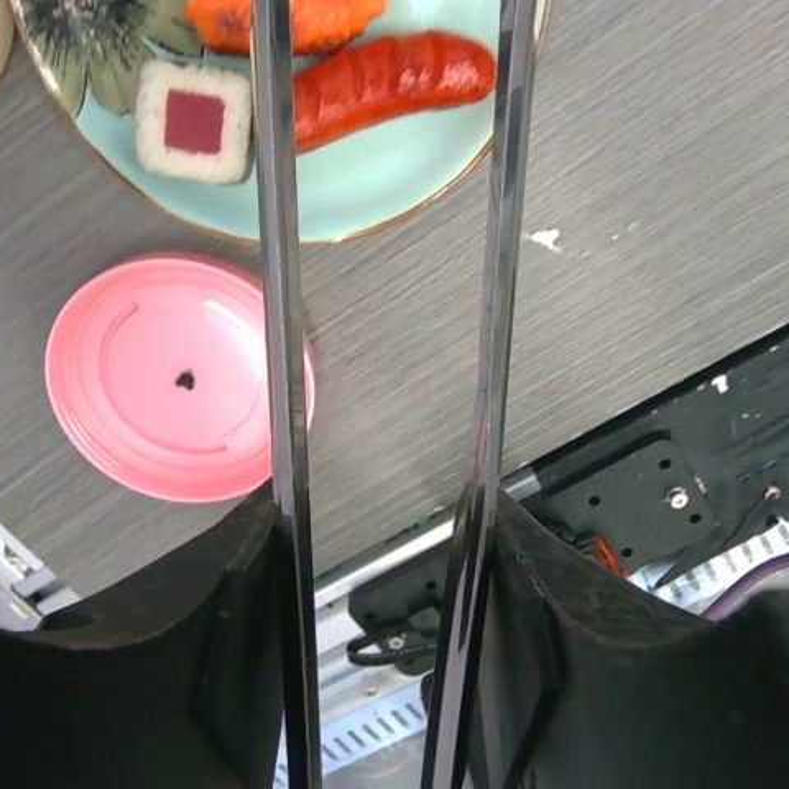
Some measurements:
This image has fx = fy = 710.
Question: A graduated filter darkens the photo progressively toward its bottom edge. Which of the pink lid or the red sausage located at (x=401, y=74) gets darkened more?
Answer: The pink lid.

Question: Where should a robot be, right or left of the pink lid, to push it away from the side edge of the picture it's nearest?
Answer: Left.

Question: Which gripper side, right or left, should face the pink lid for a sideways push, as the camera sees it?
Answer: Left.

Question: If the photo is rotated 90 degrees clockwise, which ends up farther right: the red sausage or the pink lid?
Answer: The red sausage.

